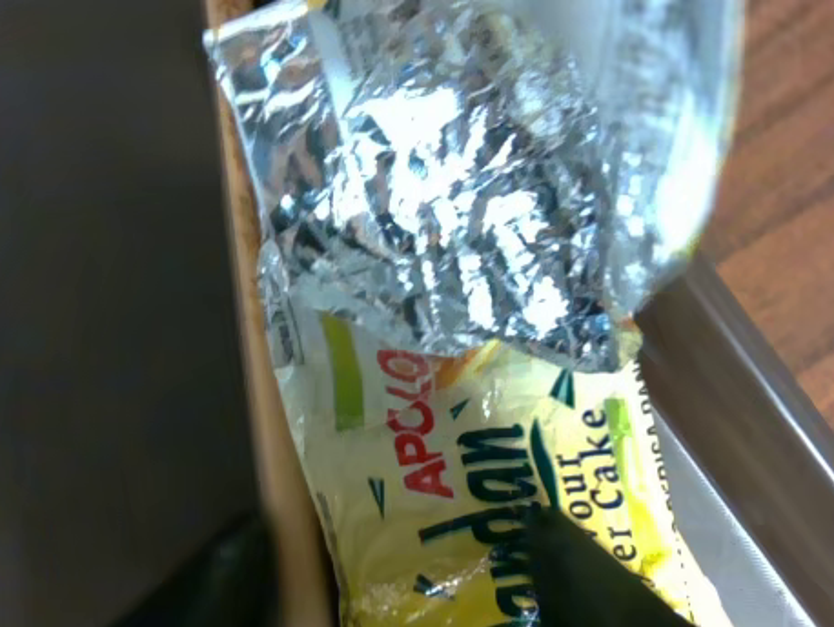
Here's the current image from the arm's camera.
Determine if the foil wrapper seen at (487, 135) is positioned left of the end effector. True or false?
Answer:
False.
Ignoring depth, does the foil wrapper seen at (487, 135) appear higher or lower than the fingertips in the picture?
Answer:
The foil wrapper seen at (487, 135) is higher in the picture.
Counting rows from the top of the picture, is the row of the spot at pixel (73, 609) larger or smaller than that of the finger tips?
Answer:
The row number is larger for the spot at pixel (73, 609).
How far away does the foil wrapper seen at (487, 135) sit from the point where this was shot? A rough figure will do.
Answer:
Depth: 0.07 m.
